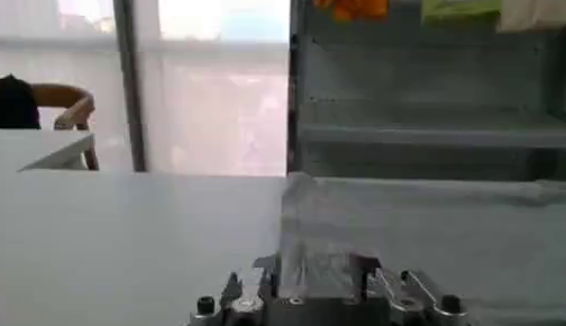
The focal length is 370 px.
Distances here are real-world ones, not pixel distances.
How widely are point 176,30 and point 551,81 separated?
1435 mm

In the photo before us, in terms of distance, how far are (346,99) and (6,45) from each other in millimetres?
1463

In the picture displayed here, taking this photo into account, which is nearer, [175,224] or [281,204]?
[175,224]

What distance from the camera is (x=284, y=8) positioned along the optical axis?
1449 mm

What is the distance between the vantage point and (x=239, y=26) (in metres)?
1.502

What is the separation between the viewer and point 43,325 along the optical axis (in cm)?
22.9

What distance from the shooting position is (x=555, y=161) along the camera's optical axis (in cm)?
128.0

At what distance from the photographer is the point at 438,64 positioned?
1.302 metres

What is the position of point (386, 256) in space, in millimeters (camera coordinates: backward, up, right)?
(-307, -79, 88)

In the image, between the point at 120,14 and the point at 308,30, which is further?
the point at 120,14

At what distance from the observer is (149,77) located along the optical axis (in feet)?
5.275

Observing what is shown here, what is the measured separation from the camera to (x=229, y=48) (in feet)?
5.029

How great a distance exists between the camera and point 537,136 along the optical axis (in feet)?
3.251

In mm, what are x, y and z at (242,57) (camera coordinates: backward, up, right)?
(-1537, 430, -167)

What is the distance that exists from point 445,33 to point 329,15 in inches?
15.96

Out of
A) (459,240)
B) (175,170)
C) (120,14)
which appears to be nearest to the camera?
(459,240)

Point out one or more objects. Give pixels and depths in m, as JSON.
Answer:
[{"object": "shirt", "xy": [474, 243], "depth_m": 0.329}]

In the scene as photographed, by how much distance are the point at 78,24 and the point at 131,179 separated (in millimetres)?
1428
